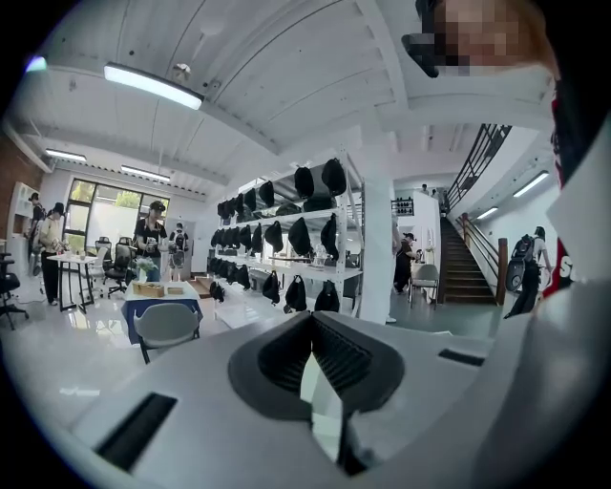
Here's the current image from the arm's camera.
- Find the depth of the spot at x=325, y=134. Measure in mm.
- 1595 mm
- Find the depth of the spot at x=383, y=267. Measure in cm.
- 112.2 cm
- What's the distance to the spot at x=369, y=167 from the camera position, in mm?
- 1230 mm
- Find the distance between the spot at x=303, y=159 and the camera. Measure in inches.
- 81.0 in
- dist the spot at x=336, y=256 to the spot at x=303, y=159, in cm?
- 183.6 cm
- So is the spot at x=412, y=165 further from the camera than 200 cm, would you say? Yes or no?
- yes
